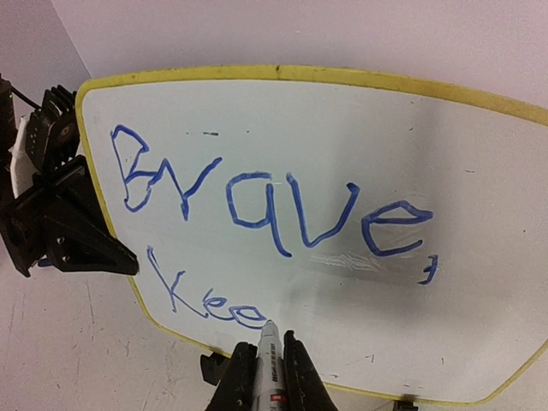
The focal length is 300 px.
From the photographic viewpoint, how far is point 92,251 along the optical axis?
0.198 meters

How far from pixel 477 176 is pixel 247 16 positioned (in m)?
0.455

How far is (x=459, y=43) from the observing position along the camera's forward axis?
1.003 ft

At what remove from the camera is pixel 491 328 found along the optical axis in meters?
0.114

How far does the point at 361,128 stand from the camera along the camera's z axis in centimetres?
9.4

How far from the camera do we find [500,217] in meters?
0.088

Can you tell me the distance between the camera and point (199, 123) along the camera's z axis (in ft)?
0.385

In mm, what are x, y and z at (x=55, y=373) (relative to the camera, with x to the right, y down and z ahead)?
(-245, 197, 240)

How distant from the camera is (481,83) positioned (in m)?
0.331

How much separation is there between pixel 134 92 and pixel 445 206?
5.53 inches

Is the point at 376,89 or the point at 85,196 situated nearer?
the point at 376,89

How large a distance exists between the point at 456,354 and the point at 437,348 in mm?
16

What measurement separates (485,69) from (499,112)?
378 millimetres

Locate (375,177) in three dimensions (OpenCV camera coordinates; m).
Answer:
(0.039, -0.009, 0.102)

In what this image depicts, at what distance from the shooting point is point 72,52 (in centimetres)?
61.8

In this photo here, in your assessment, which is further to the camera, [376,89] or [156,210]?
[156,210]

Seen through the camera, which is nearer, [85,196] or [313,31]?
[85,196]
